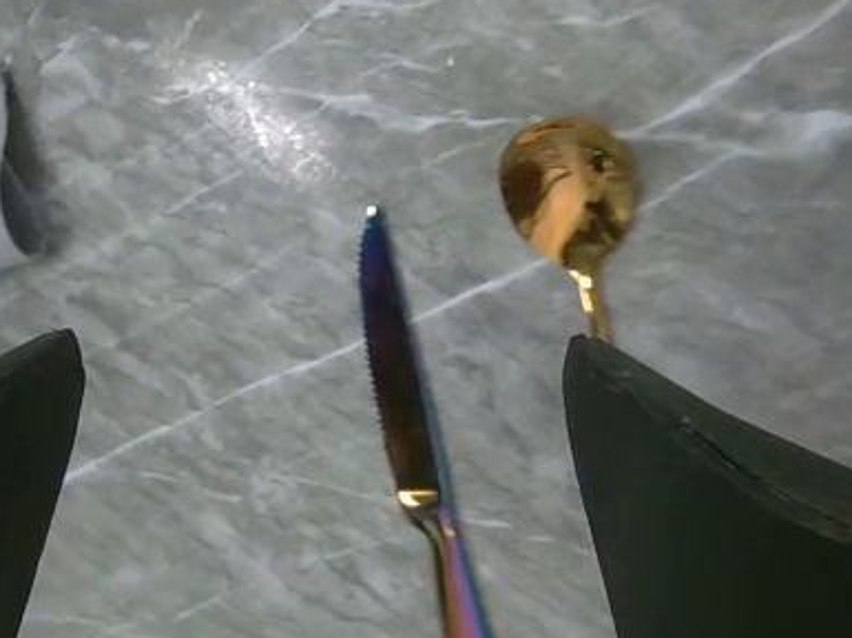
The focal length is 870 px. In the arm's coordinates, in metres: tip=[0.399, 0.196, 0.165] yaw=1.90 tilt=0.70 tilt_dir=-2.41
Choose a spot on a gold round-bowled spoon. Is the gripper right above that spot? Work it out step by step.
Gold round-bowled spoon: at (565, 171)
Spot straight below the gripper: (479, 200)
Gap right in the picture ≈ 0.028 m
Gap up in the picture ≈ 0.015 m
Picture right, in the arm's axes = (cos(yaw), sin(yaw)) = (cos(1.90), sin(1.90)) = (-0.323, 0.946)
Picture up, in the arm's axes = (-sin(yaw), cos(yaw)) = (-0.946, -0.323)
Move = gap right × picture right + gap up × picture up = 0.028 × (-0.323, 0.946) + 0.015 × (-0.946, -0.323) = (-0.023, 0.022) m
New position = tip + move = (0.399, 0.196) + (-0.023, 0.022) = (0.376, 0.218) m
Distance to move = √((-0.023)² + 0.022²) = 0.032 m
Lined up (within 0.02 m)? 0.032 ≥ 0.02, so no
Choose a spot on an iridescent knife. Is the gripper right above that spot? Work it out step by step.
Iridescent knife: at (408, 415)
Spot straight below the gripper: (479, 200)
Gap right in the picture ≈ -0.023 m
Gap up in the picture ≈ -0.080 m
Picture right, in the arm's axes = (cos(yaw), sin(yaw)) = (cos(1.90), sin(1.90)) = (-0.323, 0.946)
Picture up, in the arm's axes = (-sin(yaw), cos(yaw)) = (-0.946, -0.323)
Move = gap right × picture right + gap up × picture up = -0.023 × (-0.323, 0.946) + (-0.080) × (-0.946, -0.323) = (0.083, 0.004) m
New position = tip + move = (0.399, 0.196) + (0.083, 0.004) = (0.482, 0.200) m
Distance to move = √(0.083² + 0.004²) = 0.083 m
Lined up (within 0.02 m)? 0.083 ≥ 0.02, so no
